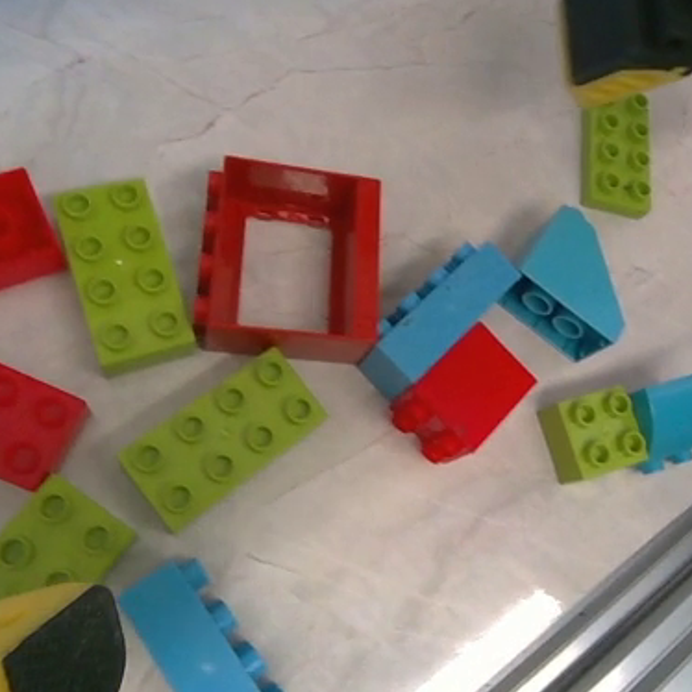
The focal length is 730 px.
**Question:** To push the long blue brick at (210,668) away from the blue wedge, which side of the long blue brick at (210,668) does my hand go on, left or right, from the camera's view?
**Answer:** right

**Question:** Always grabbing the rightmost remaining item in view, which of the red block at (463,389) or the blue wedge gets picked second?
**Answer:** the red block

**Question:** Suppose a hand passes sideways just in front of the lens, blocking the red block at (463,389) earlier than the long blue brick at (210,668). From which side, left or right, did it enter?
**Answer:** right

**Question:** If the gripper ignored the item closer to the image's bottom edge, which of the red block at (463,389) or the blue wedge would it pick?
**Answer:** the blue wedge

